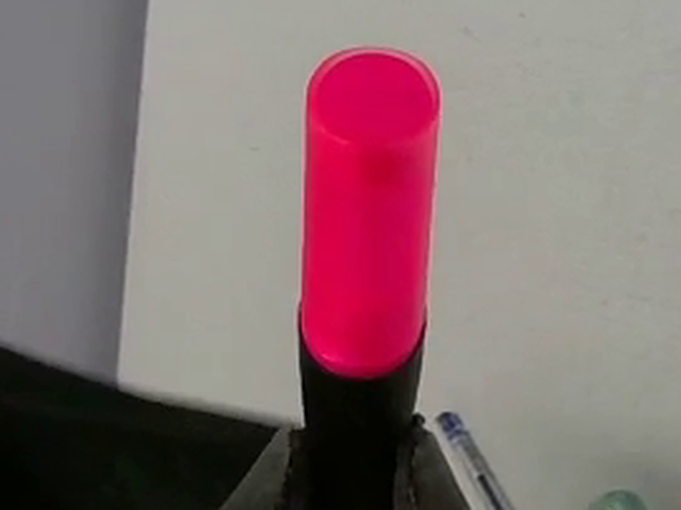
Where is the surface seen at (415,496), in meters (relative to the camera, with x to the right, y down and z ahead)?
(0.009, 0.028, 0.112)

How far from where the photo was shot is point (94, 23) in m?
0.800

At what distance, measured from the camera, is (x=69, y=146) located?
79.8cm

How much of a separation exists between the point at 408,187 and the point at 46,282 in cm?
73.4

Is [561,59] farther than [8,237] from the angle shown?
No

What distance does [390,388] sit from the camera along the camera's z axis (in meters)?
0.126

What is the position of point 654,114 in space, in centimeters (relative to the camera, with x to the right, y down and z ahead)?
(11.8, -5.2, 36.8)

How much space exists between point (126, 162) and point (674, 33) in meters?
0.547

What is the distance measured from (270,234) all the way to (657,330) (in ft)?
0.967

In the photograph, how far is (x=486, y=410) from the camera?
0.432 metres

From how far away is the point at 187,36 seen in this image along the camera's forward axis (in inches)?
28.31

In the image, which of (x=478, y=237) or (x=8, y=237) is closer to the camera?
(x=478, y=237)

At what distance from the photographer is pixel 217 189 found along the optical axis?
0.664m

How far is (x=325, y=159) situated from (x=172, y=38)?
660 millimetres

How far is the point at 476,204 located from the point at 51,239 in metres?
0.454

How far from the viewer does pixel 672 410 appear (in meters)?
0.349

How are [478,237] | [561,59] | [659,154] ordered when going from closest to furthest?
[659,154] → [561,59] → [478,237]

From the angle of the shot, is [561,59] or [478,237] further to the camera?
[478,237]

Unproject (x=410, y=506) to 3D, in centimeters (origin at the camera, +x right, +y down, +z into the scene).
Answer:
(0.8, 2.9, 11.0)

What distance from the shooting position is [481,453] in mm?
433

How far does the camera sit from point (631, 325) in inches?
14.51

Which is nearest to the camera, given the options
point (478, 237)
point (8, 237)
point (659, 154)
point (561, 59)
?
point (659, 154)

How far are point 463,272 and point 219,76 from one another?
28.8 centimetres
